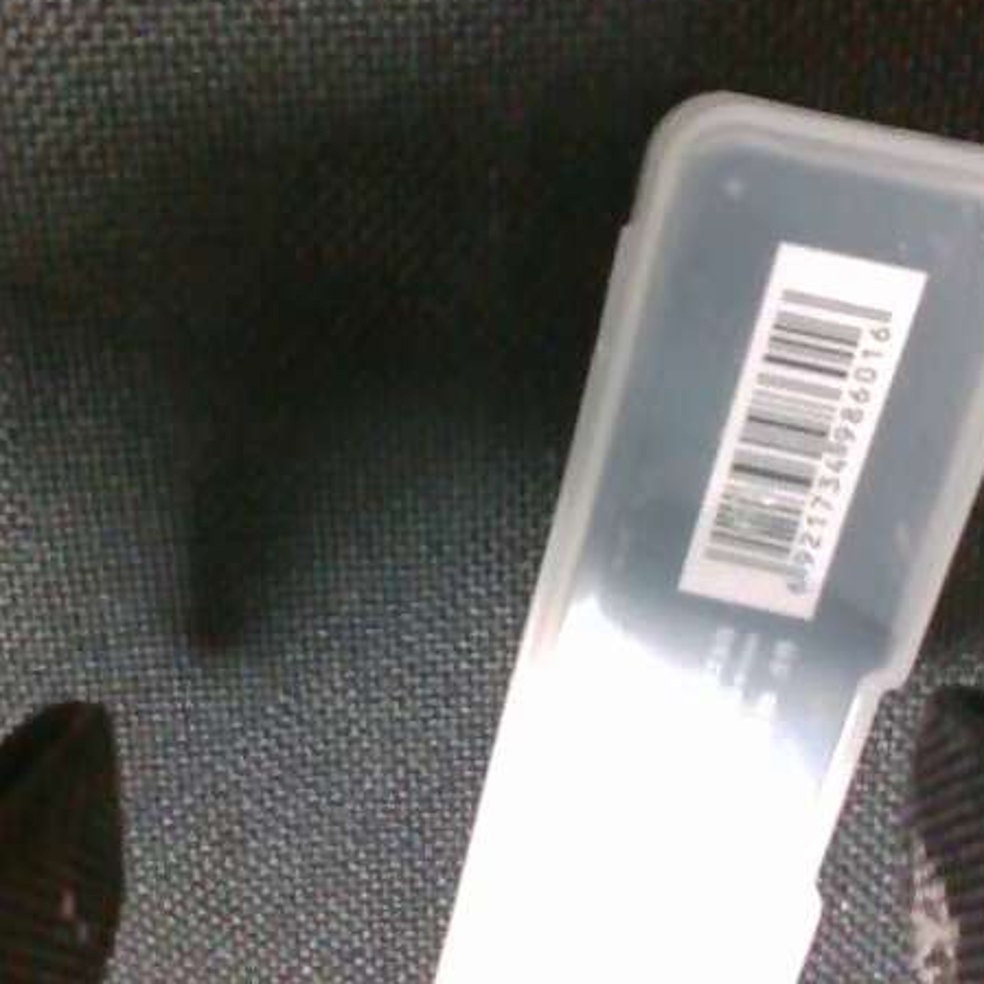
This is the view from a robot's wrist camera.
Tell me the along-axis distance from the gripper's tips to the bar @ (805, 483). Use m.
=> Roughly 0.011 m.
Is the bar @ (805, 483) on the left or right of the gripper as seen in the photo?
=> Right.
